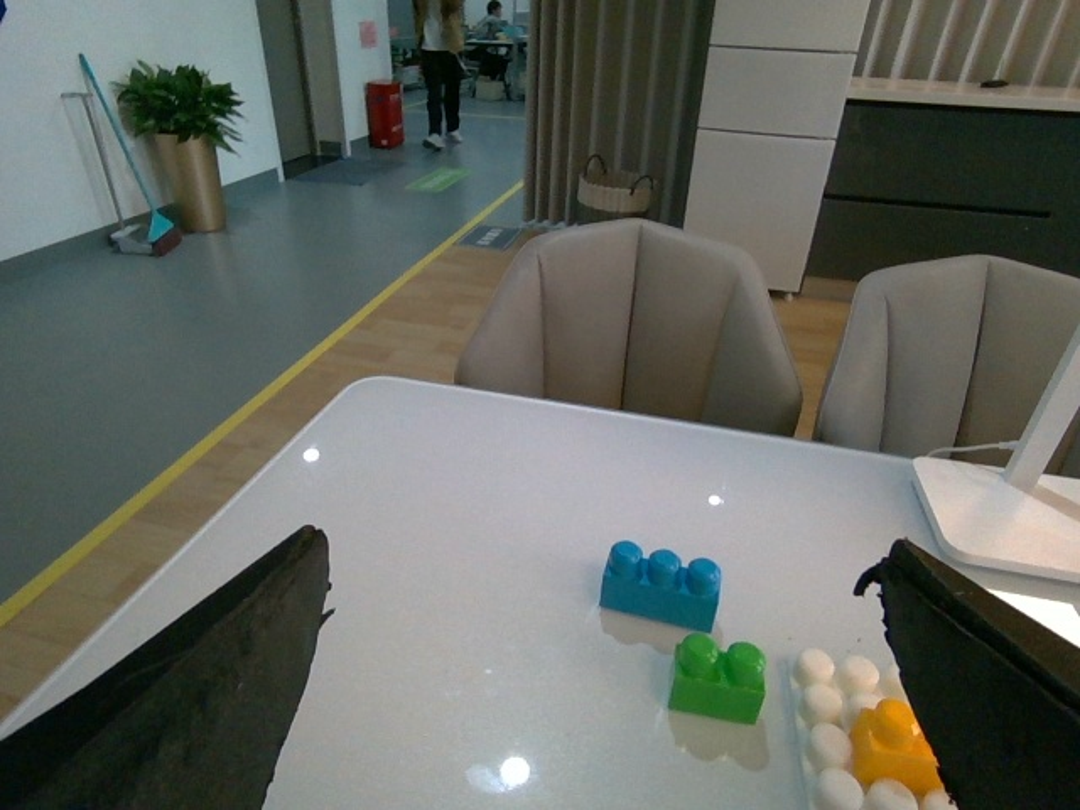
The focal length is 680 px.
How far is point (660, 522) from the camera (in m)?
0.687
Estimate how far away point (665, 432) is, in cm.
85.0
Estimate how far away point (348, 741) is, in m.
0.469
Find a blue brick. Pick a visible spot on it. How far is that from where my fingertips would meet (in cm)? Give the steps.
Where the fingertips would meet: pixel (596, 555), depth ≈ 10.2 cm
Blue brick: pixel (653, 589), depth ≈ 54.6 cm
Ahead = object depth - fingertip depth = 54.6 - 10.2 = 44.4 cm
Right of the fingertips ≈ 8.5 cm
Down from the fingertips ≈ 12.1 cm
Total distance = sqrt(ahead^2 + right^2 + down^2) = sqrt(44.4^2 + 8.5^2 + 12.1^2) = 46.8 cm
